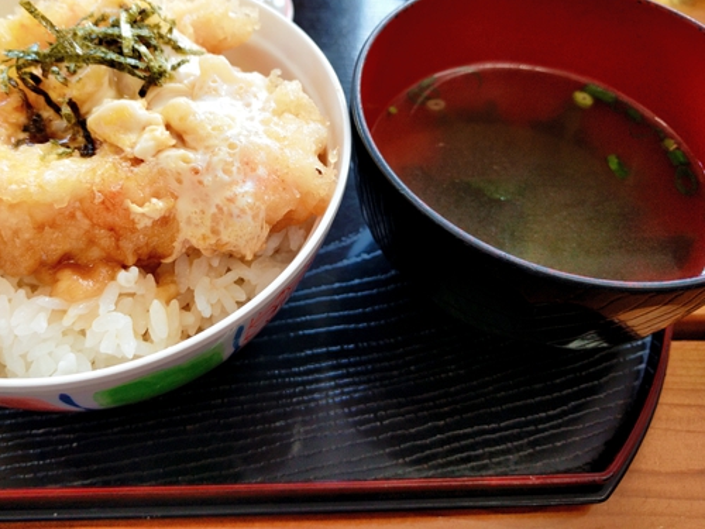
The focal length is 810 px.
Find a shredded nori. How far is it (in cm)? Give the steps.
Location: (90, 47)
Edge pixels: (23, 99), (171, 20)
Size in the image = sqrt((171 - 23)^2 + (99 - 20)^2) = 168 px
Actual size: about 5.3 cm
Depth = focal length * actual size / size in the image = 810 * 5.3 / 168 = 25.6 cm
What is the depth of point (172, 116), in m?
0.245
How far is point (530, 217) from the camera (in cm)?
27.5
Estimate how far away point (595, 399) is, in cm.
25.9
